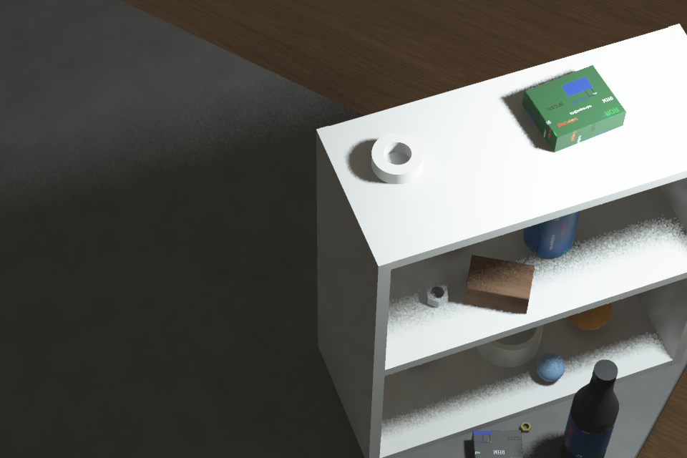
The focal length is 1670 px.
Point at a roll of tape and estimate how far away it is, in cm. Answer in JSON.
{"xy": [397, 170], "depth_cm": 188.9}
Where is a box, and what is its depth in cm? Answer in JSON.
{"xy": [573, 108], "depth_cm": 192.9}
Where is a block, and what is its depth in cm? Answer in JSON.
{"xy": [499, 284], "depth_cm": 207.4}
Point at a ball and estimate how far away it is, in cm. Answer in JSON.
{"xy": [550, 366], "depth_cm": 228.9}
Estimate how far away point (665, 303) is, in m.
2.302
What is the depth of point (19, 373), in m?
2.335
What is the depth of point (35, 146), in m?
2.555
